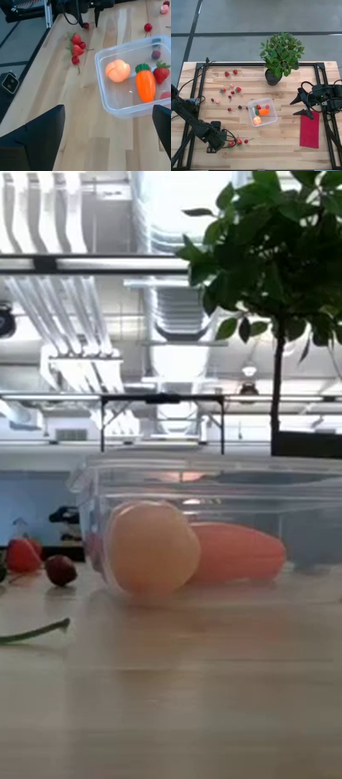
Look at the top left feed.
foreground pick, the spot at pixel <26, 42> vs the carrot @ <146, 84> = The carrot @ <146, 84>
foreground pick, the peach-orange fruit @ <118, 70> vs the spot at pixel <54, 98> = The peach-orange fruit @ <118, 70>
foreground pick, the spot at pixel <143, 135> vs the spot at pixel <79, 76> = The spot at pixel <143, 135>
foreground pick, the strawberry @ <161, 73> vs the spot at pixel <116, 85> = The strawberry @ <161, 73>
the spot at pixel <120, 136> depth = 28.7 centimetres
